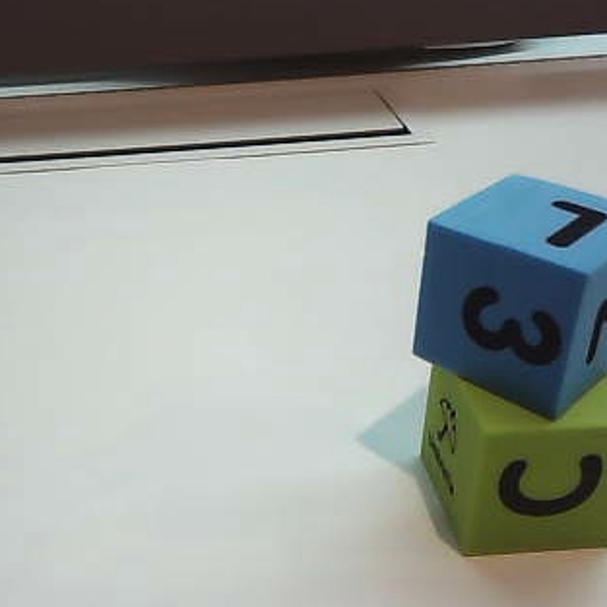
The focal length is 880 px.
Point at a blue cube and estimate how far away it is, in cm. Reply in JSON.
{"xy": [534, 284], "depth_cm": 24.9}
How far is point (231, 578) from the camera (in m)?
0.284
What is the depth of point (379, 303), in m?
0.420
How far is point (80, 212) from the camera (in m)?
0.523
